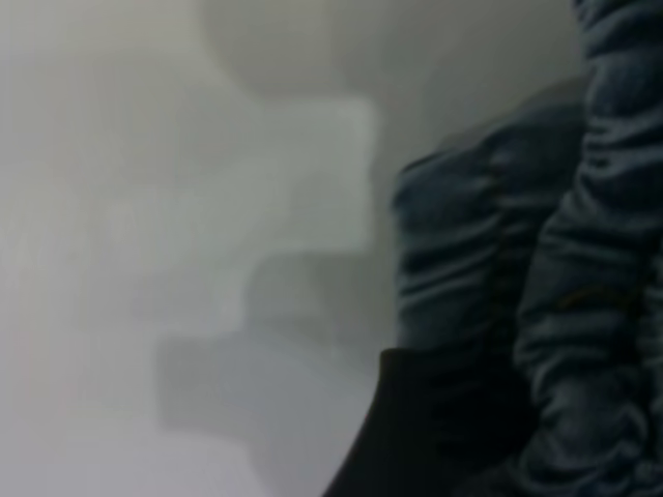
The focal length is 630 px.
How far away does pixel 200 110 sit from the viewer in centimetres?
13.5

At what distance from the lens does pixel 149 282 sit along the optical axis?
141 mm

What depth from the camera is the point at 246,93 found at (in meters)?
0.134

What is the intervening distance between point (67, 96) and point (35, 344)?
56mm

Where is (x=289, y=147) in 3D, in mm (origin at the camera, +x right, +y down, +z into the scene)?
(-11, -23, 136)

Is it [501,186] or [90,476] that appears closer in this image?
[501,186]

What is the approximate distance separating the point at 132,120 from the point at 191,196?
2.0 cm

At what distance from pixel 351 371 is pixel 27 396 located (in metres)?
0.074

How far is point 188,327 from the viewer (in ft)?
0.470

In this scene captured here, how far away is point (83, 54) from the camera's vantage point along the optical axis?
133mm

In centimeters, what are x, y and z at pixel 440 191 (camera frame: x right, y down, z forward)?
(1.9, -1.3, 12.1)

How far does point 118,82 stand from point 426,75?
6.4 cm

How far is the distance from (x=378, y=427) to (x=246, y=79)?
0.077 meters

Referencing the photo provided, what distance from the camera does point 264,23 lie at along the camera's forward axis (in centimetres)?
13.1

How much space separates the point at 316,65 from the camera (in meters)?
0.133

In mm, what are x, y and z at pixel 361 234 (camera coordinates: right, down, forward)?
(5, -5, 138)

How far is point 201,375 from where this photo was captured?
14.5cm

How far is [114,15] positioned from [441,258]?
8.3 centimetres

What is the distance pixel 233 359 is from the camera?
144 millimetres
